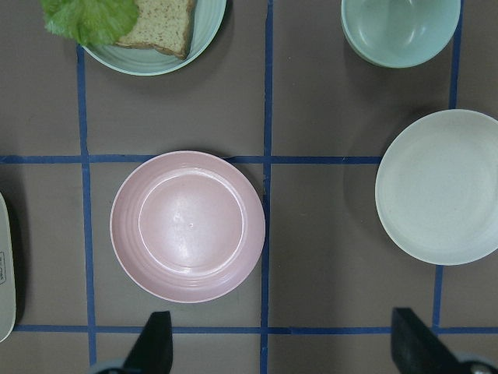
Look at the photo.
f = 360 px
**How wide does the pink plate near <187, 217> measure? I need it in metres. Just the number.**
0.203

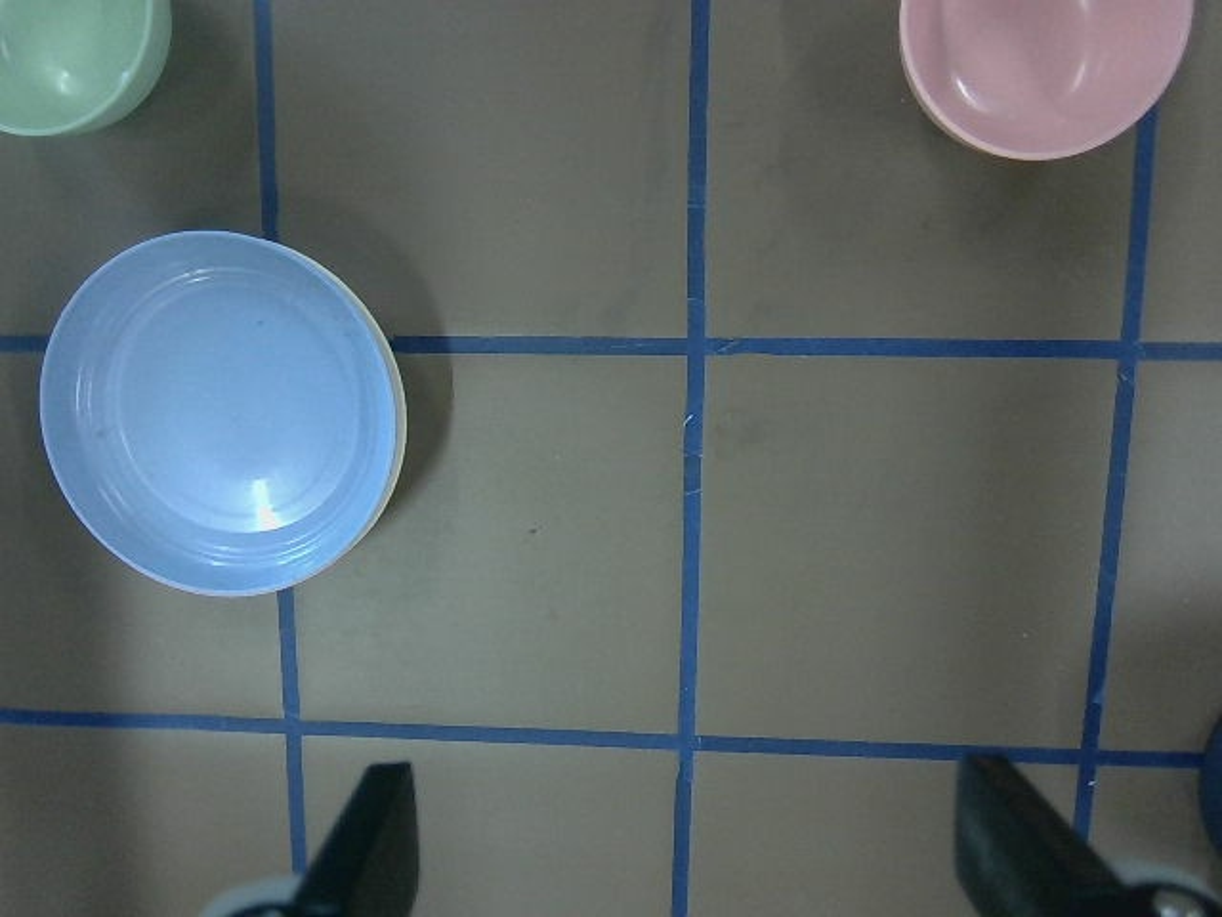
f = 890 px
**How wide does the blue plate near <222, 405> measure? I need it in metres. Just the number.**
0.207

